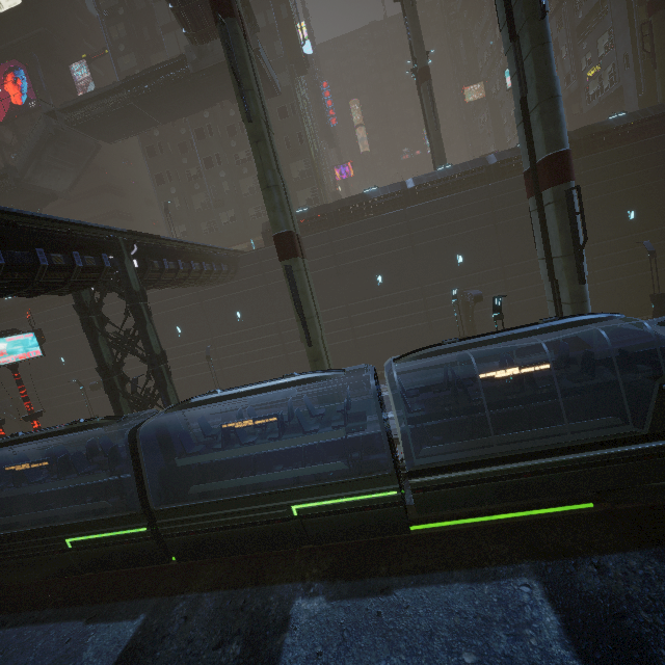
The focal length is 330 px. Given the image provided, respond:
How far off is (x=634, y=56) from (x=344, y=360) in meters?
37.3

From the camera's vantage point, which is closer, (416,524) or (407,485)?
(416,524)

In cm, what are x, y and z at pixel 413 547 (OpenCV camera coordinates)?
(260, 693, 1074)

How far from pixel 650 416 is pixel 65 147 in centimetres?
4349

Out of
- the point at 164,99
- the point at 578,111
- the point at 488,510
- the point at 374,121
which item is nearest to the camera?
the point at 488,510

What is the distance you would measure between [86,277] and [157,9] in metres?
38.1

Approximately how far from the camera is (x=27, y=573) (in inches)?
480

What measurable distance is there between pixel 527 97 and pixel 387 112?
76416mm

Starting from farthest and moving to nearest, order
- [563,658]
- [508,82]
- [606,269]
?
1. [508,82]
2. [606,269]
3. [563,658]

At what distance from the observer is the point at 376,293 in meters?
26.4

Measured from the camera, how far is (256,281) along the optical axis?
27266 mm

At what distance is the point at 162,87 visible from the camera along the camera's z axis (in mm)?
26594

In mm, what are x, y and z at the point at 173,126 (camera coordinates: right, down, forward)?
(-17883, -23126, 37281)

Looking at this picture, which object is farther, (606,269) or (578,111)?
(578,111)

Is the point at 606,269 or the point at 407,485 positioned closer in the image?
the point at 407,485

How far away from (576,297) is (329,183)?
166 ft

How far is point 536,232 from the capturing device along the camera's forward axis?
1385 cm

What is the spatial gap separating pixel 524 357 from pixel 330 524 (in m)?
17.8

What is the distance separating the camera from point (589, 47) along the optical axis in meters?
34.1

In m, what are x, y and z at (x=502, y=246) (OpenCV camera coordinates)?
(12.61, -6.36, 24.67)

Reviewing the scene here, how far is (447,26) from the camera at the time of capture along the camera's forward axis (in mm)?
63875

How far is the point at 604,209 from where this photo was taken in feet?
76.9

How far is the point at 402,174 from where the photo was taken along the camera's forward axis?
79250mm
